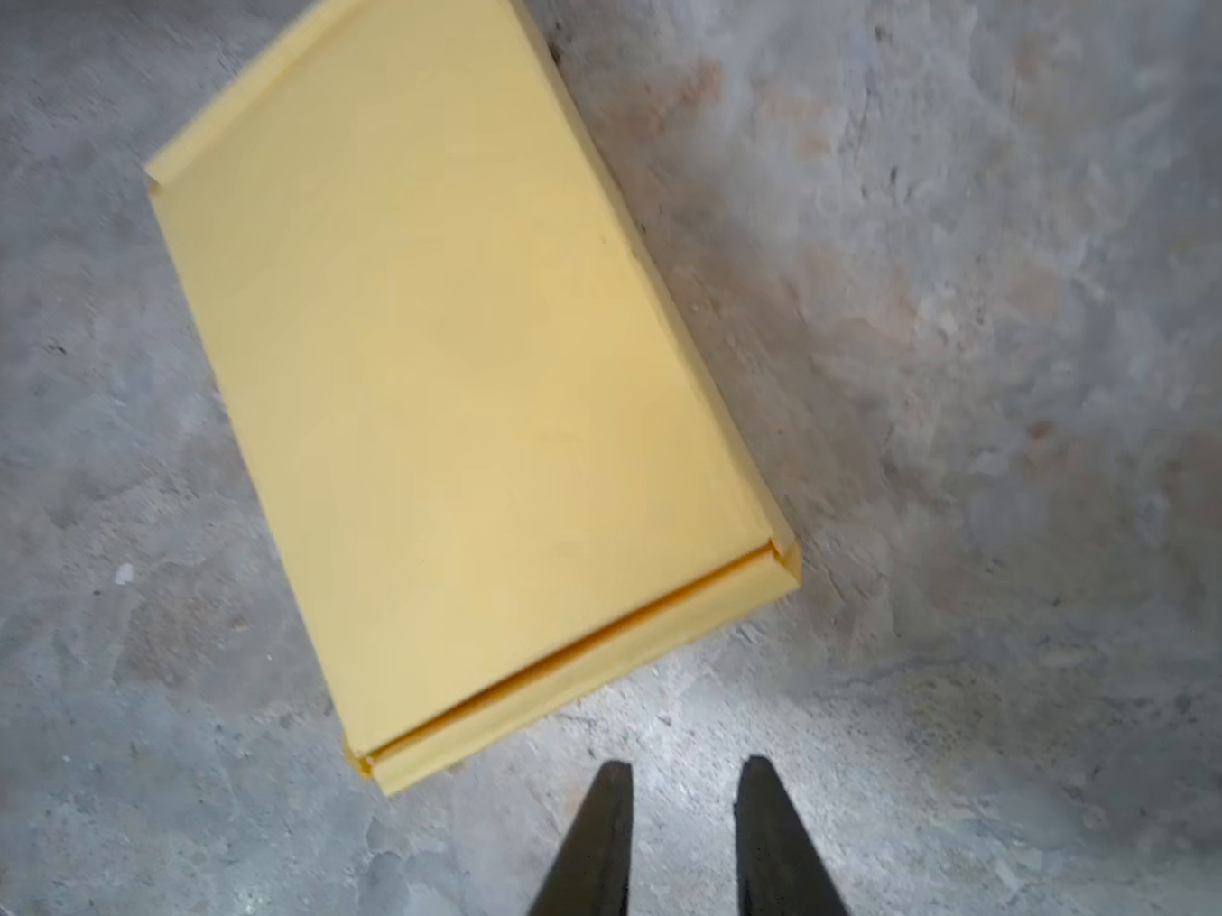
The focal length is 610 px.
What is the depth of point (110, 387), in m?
0.218
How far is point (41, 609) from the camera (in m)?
0.224
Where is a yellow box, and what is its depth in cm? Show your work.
Pixel: (527, 521)
Endpoints: (270, 47), (594, 687)
Size in the image = √((594 − 270)² + (687 − 47)²) = 717 px
True size ≈ 15.8 cm
Depth = focal length × true size / size in the image = 610 × 15.8 / 717 = 13.4 cm
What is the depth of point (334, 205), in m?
0.139
